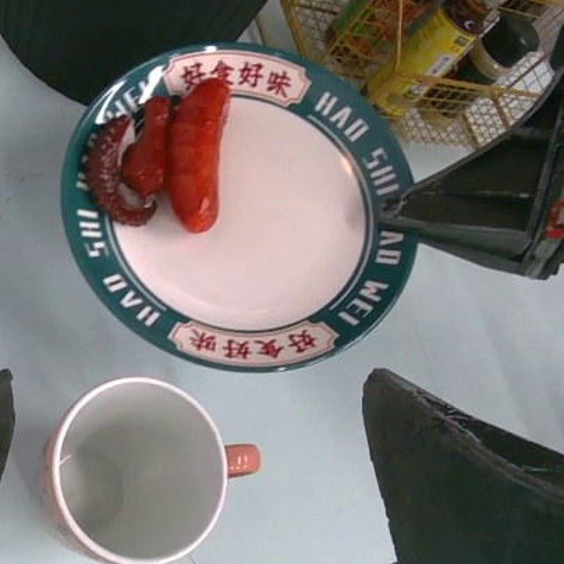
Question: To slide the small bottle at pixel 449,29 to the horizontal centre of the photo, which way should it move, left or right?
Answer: left

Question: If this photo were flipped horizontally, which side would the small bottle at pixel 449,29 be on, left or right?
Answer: left

